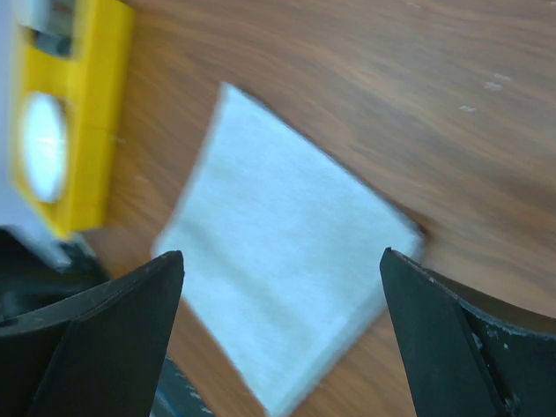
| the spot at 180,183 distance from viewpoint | 444 mm. |
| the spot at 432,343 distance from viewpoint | 98 mm. |
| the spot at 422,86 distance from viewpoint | 252 mm. |
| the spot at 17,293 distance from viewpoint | 475 mm. |
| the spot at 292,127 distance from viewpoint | 327 mm. |
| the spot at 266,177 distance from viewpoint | 349 mm. |
